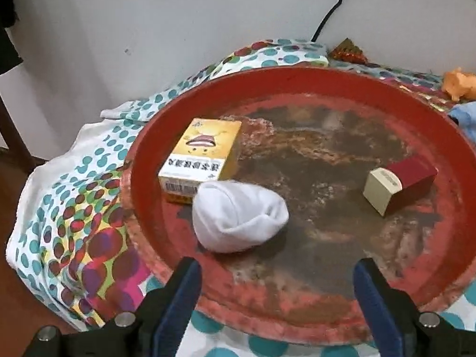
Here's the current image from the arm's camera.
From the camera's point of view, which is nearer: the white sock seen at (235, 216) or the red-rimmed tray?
The white sock, I think.
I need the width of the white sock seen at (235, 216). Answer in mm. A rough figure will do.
Just about 62 mm.
